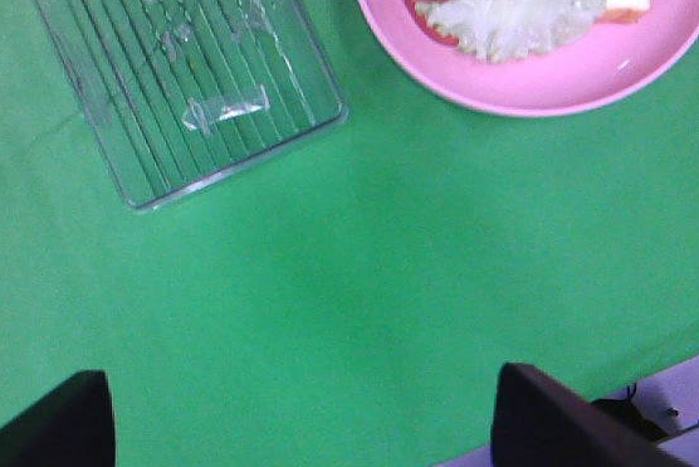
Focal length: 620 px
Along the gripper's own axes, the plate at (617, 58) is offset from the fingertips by 191 millimetres right, 46 millimetres up and 280 millimetres forward.
